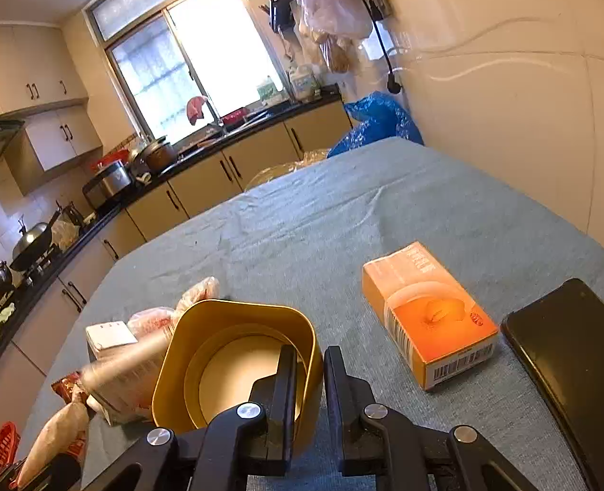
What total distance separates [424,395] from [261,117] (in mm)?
1816

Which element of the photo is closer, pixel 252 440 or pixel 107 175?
pixel 252 440

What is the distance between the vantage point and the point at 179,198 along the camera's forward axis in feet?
5.261

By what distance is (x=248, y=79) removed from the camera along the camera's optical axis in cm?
186.9

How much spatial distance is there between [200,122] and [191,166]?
599mm

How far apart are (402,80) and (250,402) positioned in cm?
79.8

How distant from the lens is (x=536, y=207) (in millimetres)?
217

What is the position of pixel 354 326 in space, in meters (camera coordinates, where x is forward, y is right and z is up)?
(0.197, 0.037, -0.056)

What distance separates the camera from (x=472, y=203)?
26.4 cm

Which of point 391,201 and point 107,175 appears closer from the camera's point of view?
point 391,201

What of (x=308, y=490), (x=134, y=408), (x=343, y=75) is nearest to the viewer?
(x=308, y=490)

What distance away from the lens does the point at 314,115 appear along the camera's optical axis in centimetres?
146.9

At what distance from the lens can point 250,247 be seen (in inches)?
14.49

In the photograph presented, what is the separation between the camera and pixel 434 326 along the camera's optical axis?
5.54 inches

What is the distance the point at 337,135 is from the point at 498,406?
5.173 feet

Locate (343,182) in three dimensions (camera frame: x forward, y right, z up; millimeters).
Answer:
(435, 63, 97)

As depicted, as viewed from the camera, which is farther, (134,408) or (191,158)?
(191,158)

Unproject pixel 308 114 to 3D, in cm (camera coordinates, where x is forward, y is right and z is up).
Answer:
(146.5, 3.4, 70.4)

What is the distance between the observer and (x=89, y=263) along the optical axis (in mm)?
1153

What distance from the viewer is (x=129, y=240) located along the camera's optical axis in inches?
60.37

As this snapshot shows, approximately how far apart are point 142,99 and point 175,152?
634mm

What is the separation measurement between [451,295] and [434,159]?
30.8 cm

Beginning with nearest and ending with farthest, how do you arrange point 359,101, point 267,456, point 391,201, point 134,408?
point 267,456
point 134,408
point 391,201
point 359,101
